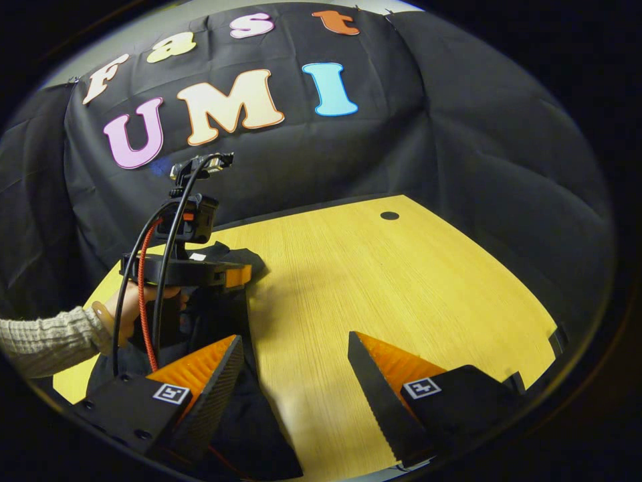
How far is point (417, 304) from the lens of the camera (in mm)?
300

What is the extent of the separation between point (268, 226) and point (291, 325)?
0.39 meters

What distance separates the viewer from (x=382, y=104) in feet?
2.21

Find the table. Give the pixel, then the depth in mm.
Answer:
(400, 281), 352 mm

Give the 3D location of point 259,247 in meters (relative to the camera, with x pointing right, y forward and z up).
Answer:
(-0.146, 0.515, -0.015)

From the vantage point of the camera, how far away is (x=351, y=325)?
0.28 metres

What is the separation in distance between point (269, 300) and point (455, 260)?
36.3cm

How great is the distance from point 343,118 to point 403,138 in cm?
26.3

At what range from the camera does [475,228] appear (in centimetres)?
77.6

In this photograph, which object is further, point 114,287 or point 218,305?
point 114,287

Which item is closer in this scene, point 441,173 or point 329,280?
point 329,280

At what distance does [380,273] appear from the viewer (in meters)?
0.38

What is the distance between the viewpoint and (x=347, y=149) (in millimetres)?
745

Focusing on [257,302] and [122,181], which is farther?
[122,181]

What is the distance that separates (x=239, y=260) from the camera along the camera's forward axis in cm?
44.0

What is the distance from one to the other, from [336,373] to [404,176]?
86.1cm

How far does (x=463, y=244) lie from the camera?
422 millimetres

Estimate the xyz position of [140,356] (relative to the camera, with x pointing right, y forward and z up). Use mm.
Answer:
(-280, 209, -202)
